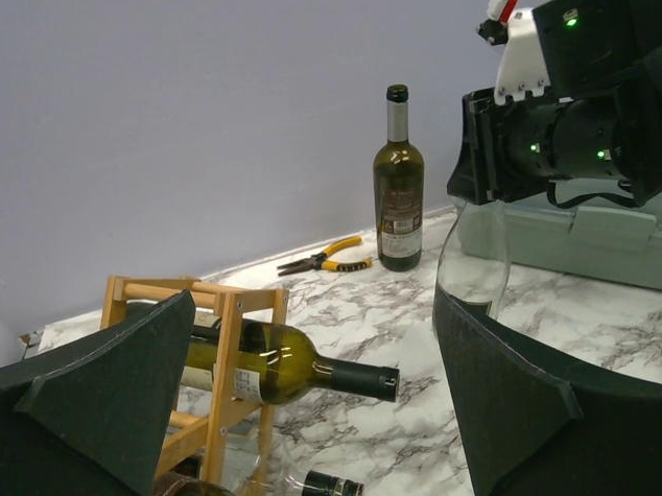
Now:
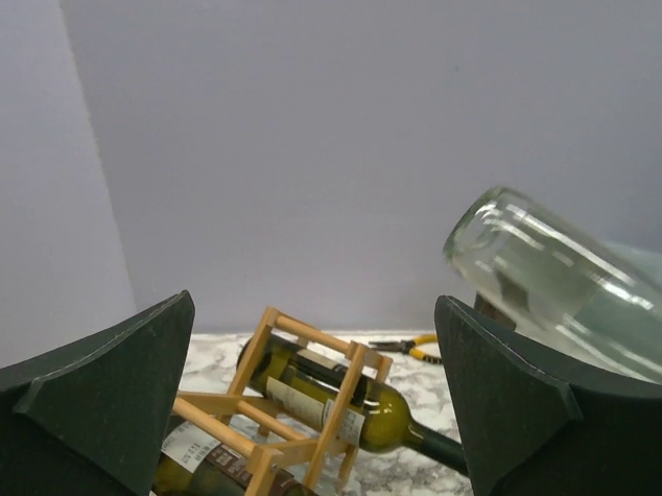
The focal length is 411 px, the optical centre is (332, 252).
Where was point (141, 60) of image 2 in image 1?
out of view
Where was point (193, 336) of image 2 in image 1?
[77, 319]
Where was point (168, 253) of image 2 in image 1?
out of view
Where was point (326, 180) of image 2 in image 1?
[162, 93]
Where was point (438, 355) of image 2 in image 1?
[353, 262]
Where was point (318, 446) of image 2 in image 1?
[210, 425]
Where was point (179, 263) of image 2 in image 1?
[18, 244]
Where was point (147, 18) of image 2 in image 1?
out of view
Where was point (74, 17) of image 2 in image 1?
out of view
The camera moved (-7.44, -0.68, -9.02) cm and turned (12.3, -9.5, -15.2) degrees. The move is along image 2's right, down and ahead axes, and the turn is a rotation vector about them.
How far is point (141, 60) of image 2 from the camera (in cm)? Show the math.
Match in image 1: out of view, so can't triangulate
Depth by eye ≈ 60.2 cm
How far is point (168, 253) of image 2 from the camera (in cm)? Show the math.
Match in image 1: out of view, so can't triangulate
Depth by eye ≈ 75.0 cm
